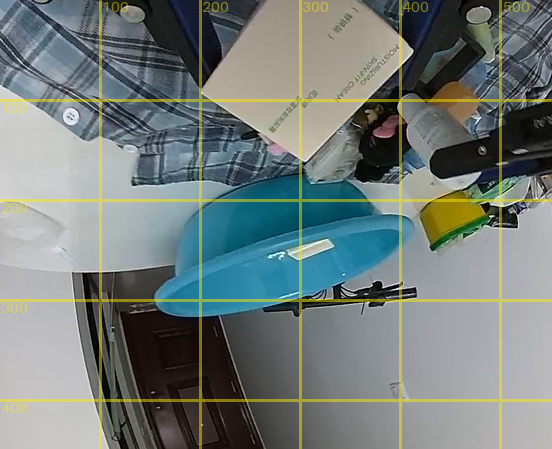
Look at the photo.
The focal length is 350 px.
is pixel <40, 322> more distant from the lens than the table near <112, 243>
Yes.
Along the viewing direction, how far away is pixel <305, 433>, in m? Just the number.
2.43
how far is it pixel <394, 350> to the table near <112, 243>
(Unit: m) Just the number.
1.33
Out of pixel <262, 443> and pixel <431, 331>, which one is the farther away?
pixel <262, 443>
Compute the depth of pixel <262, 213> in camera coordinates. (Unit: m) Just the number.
0.34
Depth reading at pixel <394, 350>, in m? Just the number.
1.40
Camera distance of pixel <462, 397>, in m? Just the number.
1.05
